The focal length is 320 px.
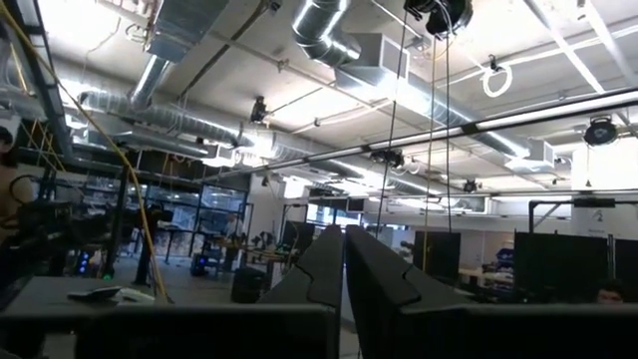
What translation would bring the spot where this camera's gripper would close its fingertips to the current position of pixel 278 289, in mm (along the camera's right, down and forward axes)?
(-18, 3, -45)

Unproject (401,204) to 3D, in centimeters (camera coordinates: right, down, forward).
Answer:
(136.5, 39.5, 527.8)

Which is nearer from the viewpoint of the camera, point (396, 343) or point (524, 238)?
point (396, 343)

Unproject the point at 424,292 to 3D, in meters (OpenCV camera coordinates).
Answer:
(0.021, 0.022, 0.063)

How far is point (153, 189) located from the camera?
17.244 feet

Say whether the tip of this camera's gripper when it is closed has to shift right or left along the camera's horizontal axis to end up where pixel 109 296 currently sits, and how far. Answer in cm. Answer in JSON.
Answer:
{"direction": "left", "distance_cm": 75.4}

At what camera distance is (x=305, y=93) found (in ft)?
12.346

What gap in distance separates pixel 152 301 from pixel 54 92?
106.88 inches

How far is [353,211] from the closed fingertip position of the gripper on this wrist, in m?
5.237

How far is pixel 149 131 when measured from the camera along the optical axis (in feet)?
15.117

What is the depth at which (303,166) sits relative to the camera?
5.389 metres

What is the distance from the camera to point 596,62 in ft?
8.241

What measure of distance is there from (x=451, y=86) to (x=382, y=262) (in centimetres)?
351.5

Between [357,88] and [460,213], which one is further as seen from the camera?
[460,213]

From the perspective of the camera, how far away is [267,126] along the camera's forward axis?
4840 millimetres

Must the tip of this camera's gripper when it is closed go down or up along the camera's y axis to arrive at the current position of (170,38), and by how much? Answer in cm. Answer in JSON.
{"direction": "up", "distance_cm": 112.1}

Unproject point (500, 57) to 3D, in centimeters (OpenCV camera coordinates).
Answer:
(155.3, -104.5, 271.5)

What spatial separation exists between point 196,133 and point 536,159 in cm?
449.7

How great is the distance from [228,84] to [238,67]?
419 millimetres

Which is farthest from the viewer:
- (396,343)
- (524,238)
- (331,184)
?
(331,184)

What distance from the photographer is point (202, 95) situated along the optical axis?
413.8cm

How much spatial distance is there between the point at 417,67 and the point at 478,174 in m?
2.921

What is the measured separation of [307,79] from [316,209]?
8.022 ft

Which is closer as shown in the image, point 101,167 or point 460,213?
point 101,167

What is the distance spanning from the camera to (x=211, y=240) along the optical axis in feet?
17.510

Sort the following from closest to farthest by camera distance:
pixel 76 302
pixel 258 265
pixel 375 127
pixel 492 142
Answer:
1. pixel 76 302
2. pixel 492 142
3. pixel 375 127
4. pixel 258 265

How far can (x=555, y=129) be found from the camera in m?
3.770
